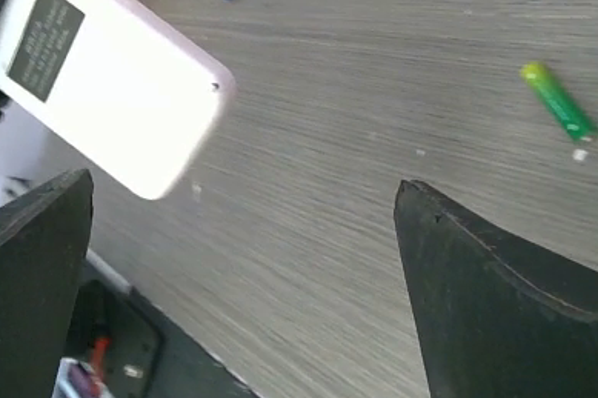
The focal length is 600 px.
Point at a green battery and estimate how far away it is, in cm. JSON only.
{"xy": [560, 103], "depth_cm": 25.9}
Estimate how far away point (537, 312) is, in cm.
7.8
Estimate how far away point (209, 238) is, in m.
0.436
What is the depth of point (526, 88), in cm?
28.2
